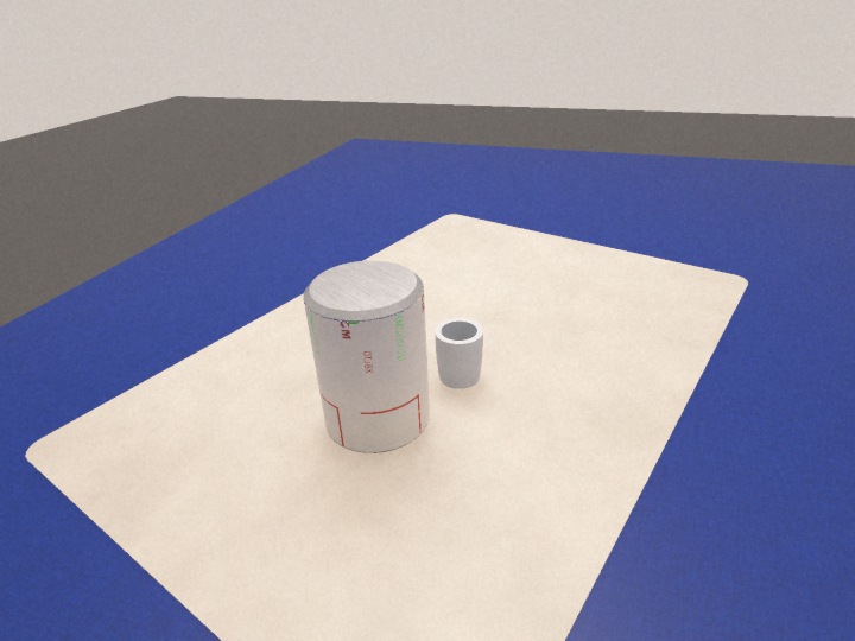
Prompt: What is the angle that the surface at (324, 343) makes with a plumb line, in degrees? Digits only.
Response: 0

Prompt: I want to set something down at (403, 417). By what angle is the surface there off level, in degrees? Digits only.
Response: 90

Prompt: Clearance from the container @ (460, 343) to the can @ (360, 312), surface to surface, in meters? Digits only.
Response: 0.022

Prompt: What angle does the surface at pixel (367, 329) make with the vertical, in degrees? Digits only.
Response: 0

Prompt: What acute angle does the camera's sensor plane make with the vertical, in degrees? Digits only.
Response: 31

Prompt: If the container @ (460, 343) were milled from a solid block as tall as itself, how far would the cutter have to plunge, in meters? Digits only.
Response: 0.037

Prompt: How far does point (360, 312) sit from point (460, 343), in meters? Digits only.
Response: 0.110

